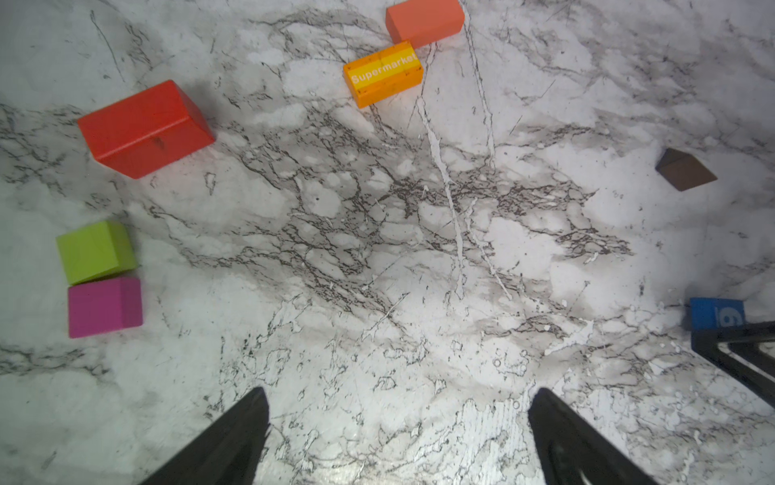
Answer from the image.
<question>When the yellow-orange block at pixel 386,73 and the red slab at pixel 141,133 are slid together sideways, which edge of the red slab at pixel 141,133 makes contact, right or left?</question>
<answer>right</answer>
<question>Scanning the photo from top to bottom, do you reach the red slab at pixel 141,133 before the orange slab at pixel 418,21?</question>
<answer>no</answer>
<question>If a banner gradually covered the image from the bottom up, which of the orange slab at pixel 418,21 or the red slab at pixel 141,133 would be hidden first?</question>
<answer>the red slab</answer>
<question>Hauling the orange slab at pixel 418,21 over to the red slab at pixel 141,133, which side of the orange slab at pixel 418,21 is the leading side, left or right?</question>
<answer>left</answer>
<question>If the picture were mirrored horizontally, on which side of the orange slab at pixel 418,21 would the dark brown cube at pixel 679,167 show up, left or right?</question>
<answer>left</answer>
